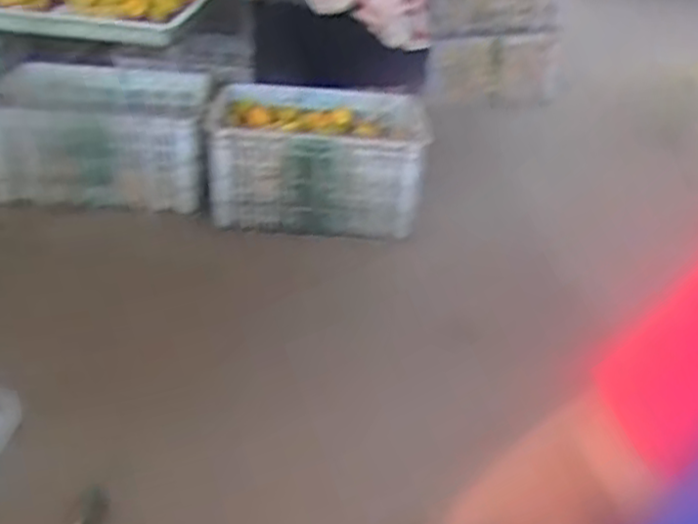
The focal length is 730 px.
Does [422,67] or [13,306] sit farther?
[422,67]

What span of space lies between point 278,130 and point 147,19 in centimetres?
54.5

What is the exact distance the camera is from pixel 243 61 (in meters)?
2.58

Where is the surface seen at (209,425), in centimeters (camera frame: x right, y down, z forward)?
(-33.3, 39.2, 174.2)

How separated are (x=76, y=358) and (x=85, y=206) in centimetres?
36.6

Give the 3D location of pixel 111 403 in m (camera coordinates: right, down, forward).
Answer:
(-0.538, 0.321, 1.655)

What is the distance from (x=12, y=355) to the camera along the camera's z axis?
1514 mm

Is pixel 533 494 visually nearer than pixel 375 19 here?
Yes

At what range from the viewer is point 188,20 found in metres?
2.12

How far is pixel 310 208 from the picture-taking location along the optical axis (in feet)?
5.83

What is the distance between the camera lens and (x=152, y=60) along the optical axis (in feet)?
6.60

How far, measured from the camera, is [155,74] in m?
2.04

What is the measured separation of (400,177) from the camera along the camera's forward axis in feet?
5.77

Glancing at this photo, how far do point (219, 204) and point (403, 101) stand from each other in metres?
0.61

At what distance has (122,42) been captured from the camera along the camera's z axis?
6.310ft

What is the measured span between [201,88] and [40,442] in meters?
1.14

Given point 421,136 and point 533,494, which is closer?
point 533,494

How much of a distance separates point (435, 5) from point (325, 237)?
96.5 cm

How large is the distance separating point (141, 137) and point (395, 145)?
2.015ft

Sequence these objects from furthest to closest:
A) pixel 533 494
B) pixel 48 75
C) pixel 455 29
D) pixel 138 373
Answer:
pixel 455 29, pixel 48 75, pixel 138 373, pixel 533 494

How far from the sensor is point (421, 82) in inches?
87.44

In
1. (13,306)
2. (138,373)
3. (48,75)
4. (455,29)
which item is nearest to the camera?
(13,306)

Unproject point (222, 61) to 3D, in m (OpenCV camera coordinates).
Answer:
(-0.410, -0.651, 2.359)
